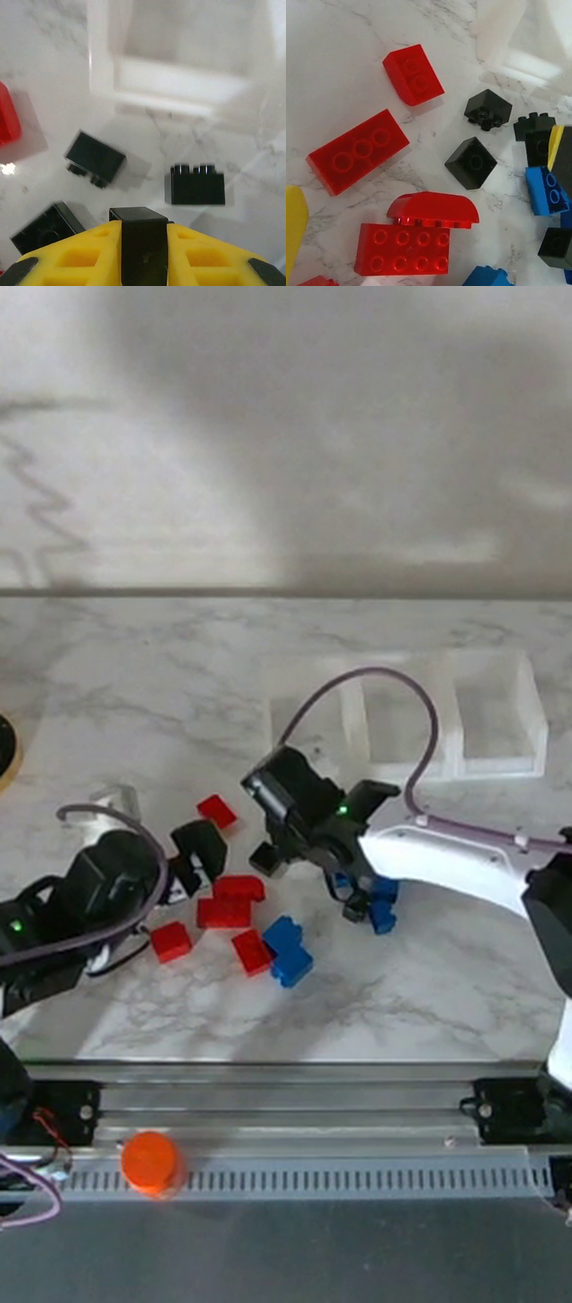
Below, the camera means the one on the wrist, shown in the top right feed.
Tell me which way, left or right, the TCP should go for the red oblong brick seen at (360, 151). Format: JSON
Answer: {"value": "left"}
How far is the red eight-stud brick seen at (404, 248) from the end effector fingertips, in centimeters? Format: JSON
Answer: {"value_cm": 12.9}
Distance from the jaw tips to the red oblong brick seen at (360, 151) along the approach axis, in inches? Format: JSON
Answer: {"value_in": 3.8}
